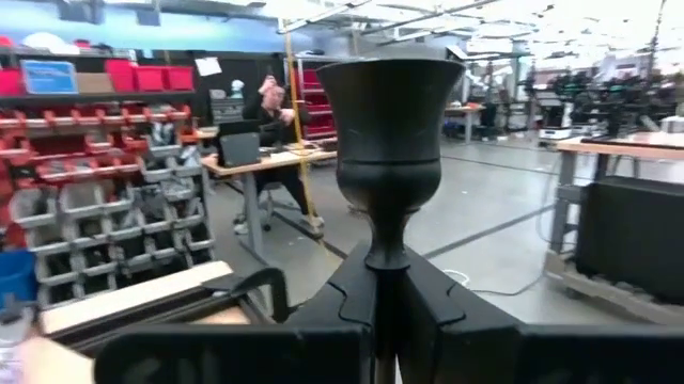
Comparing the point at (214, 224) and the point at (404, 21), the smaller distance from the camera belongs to the point at (214, 224).
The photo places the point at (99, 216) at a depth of 1.88 meters.
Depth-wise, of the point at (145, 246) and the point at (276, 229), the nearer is the point at (145, 246).
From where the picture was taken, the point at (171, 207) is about 2.13 meters away.
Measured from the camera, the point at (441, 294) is 0.07 meters away.
